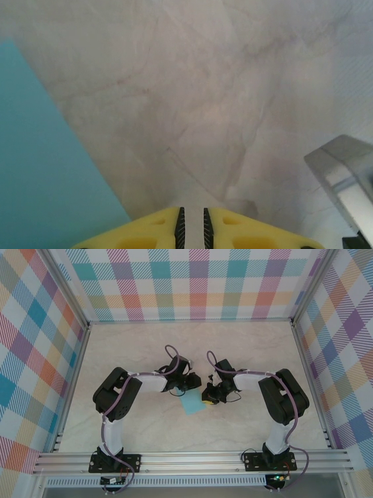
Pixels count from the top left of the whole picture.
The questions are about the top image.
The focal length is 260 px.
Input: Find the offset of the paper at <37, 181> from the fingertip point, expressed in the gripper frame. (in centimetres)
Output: 4.3 cm left, then 2.7 cm up, then 1.2 cm back
